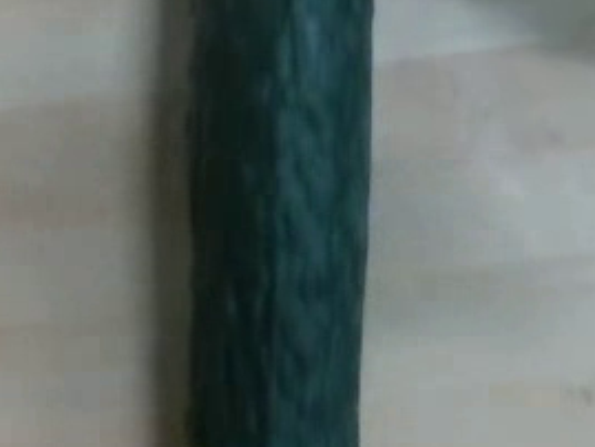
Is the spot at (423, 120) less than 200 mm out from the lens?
no
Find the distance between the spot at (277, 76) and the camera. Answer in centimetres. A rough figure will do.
Looks like 26 cm.
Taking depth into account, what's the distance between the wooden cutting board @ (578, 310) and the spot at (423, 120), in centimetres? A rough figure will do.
Straight line: 5 cm.
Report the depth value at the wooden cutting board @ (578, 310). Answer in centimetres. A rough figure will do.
I'd say 29 cm.
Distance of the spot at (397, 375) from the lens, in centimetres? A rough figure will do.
The depth is 29 cm.
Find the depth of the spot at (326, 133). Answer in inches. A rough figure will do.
Roughly 10 in.
